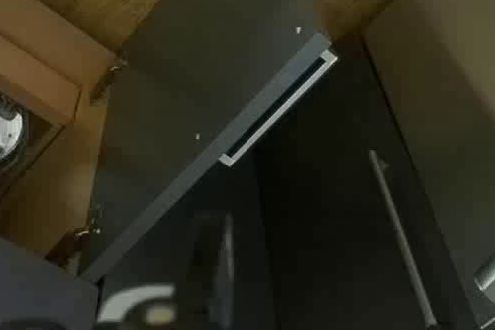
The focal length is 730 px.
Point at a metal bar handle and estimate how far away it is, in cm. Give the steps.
Pixel: (230, 159)
Edge pixels: (224, 163), (333, 53)
Span in pixels = √((333 − 224)² + (163 − 53)²) = 155 px
Actual span ≈ 16.7 cm
Distance = focal length × actual span ÷ span in pixels = 730 × 16.7 ÷ 155 = 78.7 cm
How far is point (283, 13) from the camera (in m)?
0.800
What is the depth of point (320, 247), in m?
1.040
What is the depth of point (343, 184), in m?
1.094
